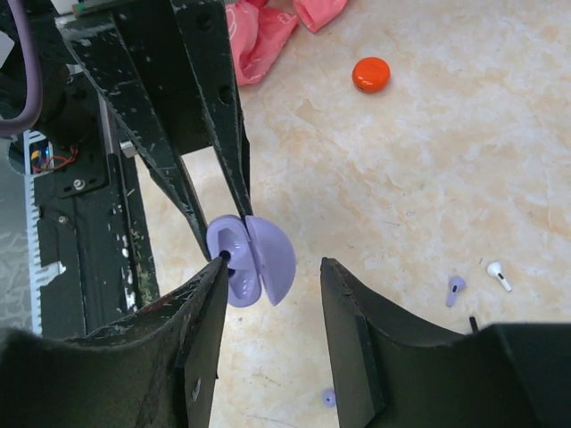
Report the depth value at the surface at (407, 123). A rough figure will do.
Answer:
45 centimetres.
Next: depth of the surface at (100, 146) minus depth of the surface at (507, 178). A rough figure will do.
Answer:
7 centimetres.
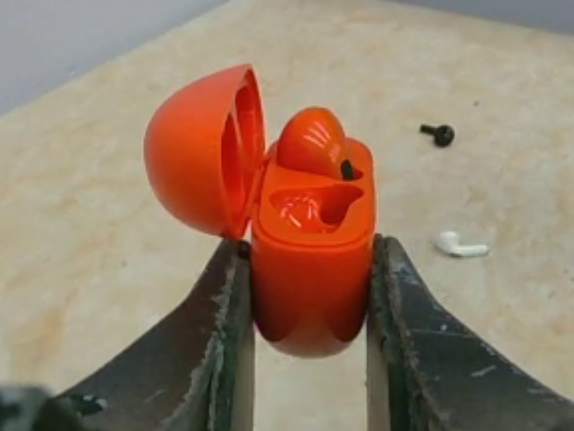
Report the depth value at the surface at (543, 68). A rough figure will do.
Answer:
67 centimetres.
Next: depth of the surface at (441, 26) minus depth of the surface at (262, 400). A rough figure will do.
Answer:
36 centimetres.
